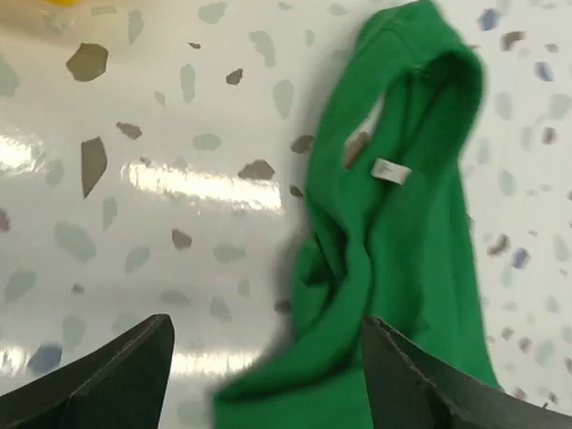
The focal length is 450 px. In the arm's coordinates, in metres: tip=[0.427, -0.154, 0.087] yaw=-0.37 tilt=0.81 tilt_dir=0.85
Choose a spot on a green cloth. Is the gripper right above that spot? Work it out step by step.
Green cloth: pixel (387, 252)
Going straight down, the gripper lands at: (212, 282)
Error right in the image ≈ 0.098 m
Error up in the image ≈ 0.013 m
Image right, in the arm's axes = (cos(yaw), sin(yaw)) = (cos(-0.37), sin(-0.37)) = (0.932, -0.362)
Image up, in the arm's axes = (-sin(yaw), cos(yaw)) = (0.362, 0.932)
Move = error right × image right + error up × image up = 0.098 × (0.932, -0.362) + 0.013 × (0.362, 0.932) = (0.096, -0.023) m
Goal = tip + move = (0.427, -0.154) + (0.096, -0.023) = (0.523, -0.177) m
Length of the move = √(0.096² + (-0.023)²) = 0.099 m
Lined up (within 0.02 m)? 0.099 ≥ 0.02, so no
